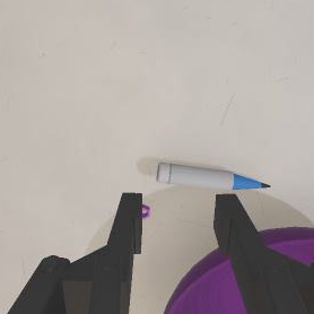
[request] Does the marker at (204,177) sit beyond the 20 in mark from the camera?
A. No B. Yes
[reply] A
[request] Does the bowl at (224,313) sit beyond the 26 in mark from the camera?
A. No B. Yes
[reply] A
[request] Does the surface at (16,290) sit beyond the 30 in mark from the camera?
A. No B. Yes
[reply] A
